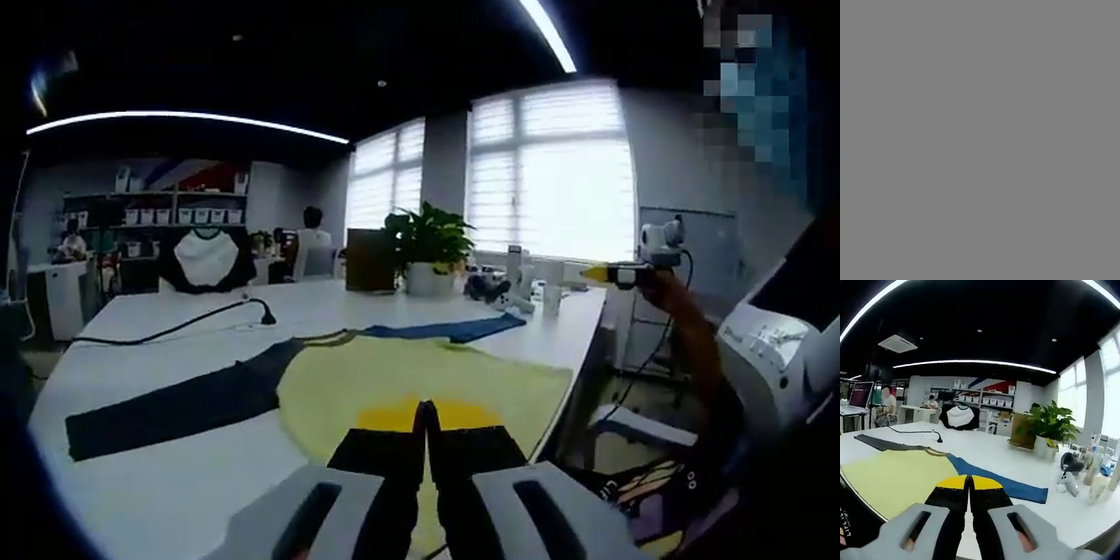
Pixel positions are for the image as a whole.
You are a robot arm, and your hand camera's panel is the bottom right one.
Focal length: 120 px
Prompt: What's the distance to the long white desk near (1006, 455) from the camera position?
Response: roughly 27 in

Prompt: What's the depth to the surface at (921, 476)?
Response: roughly 13 in

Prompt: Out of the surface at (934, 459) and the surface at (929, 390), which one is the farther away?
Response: the surface at (929, 390)

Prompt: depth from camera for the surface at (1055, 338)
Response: roughly 68 in

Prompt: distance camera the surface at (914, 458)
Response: roughly 17 in

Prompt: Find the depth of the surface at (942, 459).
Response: roughly 19 in

